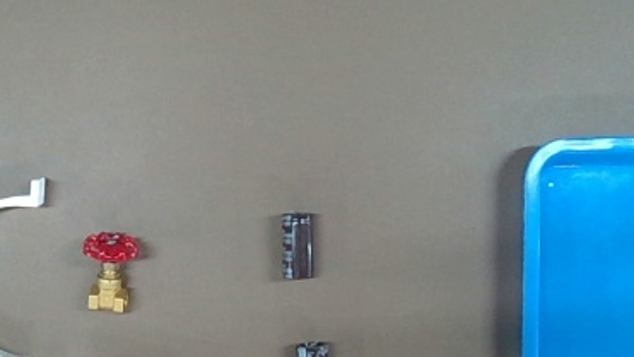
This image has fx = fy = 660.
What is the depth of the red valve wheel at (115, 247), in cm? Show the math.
Physical span: about 5.0 cm
Opposite edges: (84, 247), (139, 247)
Apparent span = 139 - 84 = 55 px
Depth = focal length * physical span / apparent span = 660 * 5.0 / 55 = 60.0 cm
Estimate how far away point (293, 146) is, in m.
0.635
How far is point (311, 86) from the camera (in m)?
0.630
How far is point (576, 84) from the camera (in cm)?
62.5
